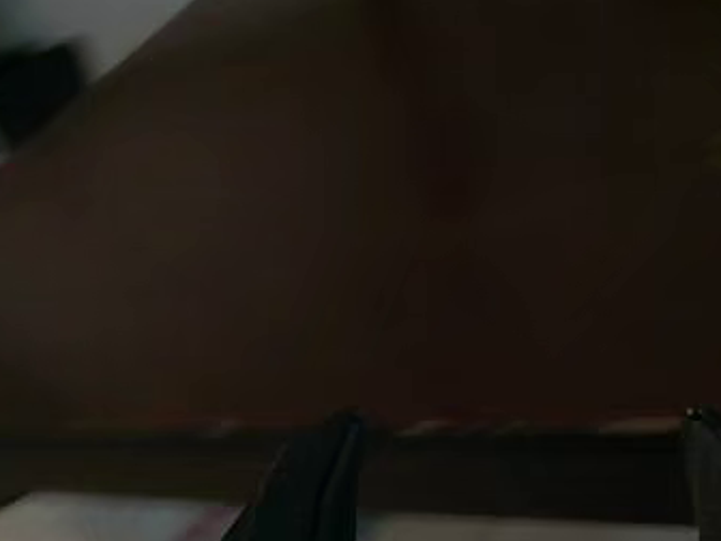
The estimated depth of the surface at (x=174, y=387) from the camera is 14.6 inches.
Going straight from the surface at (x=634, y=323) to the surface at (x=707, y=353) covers 1.2 inches.
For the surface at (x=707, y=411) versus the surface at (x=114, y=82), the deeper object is the surface at (x=114, y=82).
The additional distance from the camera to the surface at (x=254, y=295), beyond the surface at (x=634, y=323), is 4.8 inches.
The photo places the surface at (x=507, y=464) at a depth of 10.9 inches.
